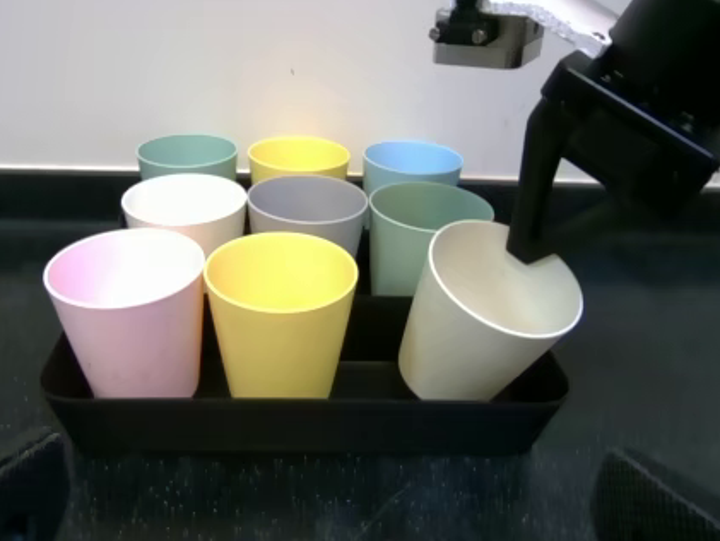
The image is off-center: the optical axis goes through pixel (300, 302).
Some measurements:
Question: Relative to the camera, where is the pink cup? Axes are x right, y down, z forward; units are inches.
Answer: -3.0, 0.1, 9.4

